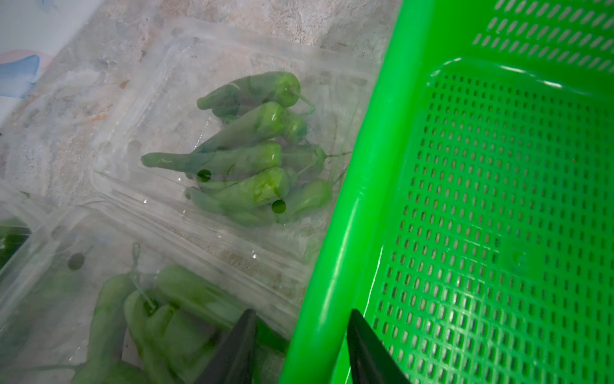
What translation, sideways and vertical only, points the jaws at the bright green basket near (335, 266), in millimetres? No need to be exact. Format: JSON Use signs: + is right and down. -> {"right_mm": 12, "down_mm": -32}
